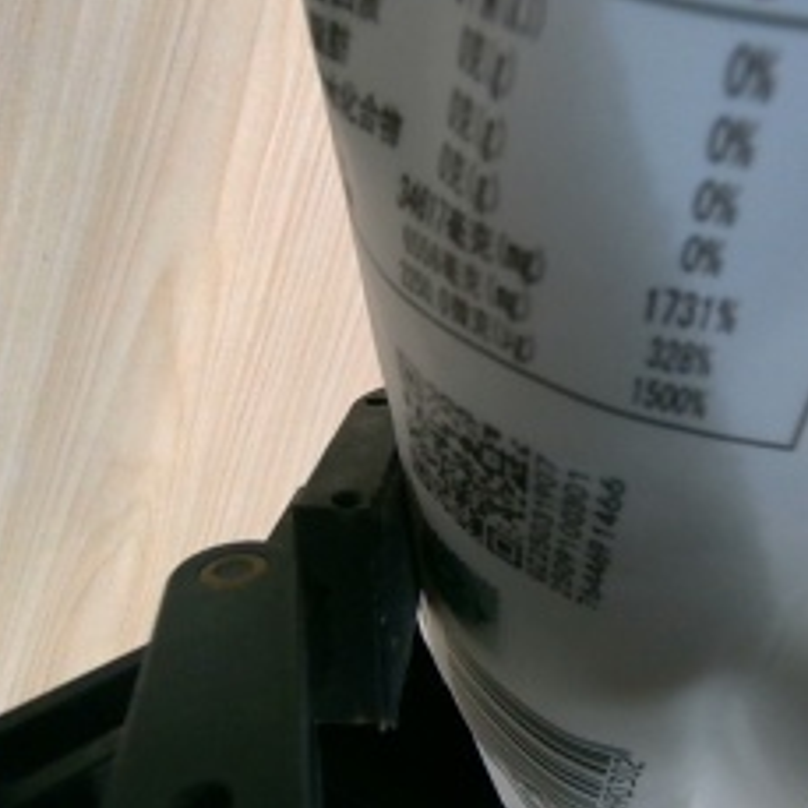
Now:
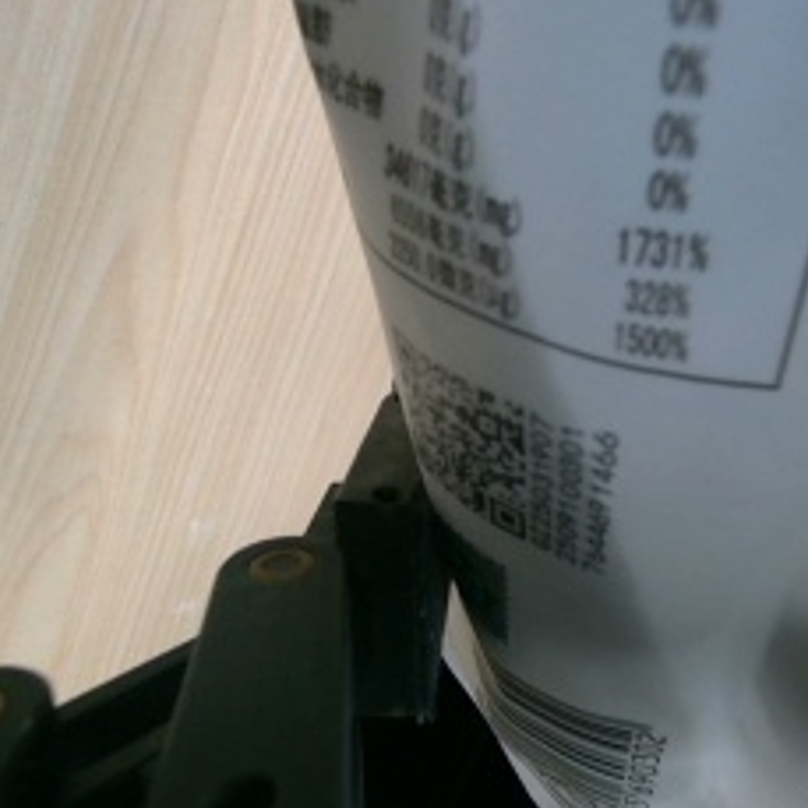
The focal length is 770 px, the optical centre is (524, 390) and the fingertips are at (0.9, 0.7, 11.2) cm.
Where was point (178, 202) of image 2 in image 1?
[216, 226]
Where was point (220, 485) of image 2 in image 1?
[263, 505]
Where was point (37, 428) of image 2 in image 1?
[86, 457]
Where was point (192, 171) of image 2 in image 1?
[229, 194]
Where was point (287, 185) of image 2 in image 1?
[321, 204]
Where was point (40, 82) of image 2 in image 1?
[82, 117]
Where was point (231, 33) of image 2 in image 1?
[263, 56]
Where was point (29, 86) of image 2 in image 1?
[72, 121]
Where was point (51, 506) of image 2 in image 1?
[102, 532]
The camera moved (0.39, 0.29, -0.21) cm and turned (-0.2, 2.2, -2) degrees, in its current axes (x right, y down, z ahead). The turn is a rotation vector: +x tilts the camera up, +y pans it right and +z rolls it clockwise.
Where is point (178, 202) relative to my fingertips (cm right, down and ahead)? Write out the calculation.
Same point in image 1: (216, 226)
Lens distortion: small
Without the rotation = (216, 226) rotated by (0.2, -2.2, 2) degrees = (187, 209)
Parallax in x = 187 − 178 = 9 px, too small to triangulate
Depth ≈ 22.2 cm
Right of the camera = (x − centre x) × depth / focal length = (178 − 524) × 22.2 / 770 = -10.0 cm
Down from the camera = (y − centre y) × depth / focal length = (202 − 390) × 22.2 / 770 = -5.4 cm
From the fingertips = (right, down, depth) − fingertips = (-10.0, -5.4, 22.2) − (0.9, 0.7, 11.2) = (-10.9, -6.1, 11.0) cm
Between the fingers? no
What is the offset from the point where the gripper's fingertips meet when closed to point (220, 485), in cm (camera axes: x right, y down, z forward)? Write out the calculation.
Same point in image 1: (263, 505)
Lens distortion: small
Without the rotation = (263, 505) rotated by (0.2, -2.2, 2) degrees = (226, 494)
Parallax in y = 494 − 485 = 9 px, too small to triangulate
Depth ≈ 31.5 cm
Right of the camera = (x − centre x) × depth / focal length = (220 − 524) × 31.5 / 770 = -12.4 cm
Down from the camera = (y − centre y) × depth / focal length = (485 − 390) × 31.5 / 770 = 3.9 cm
From the fingertips = (right, down, depth) − fingertips = (-12.4, 3.9, 31.5) − (0.9, 0.7, 11.2) = (-13.3, 3.2, 20.3) cm
Between the fingers? no
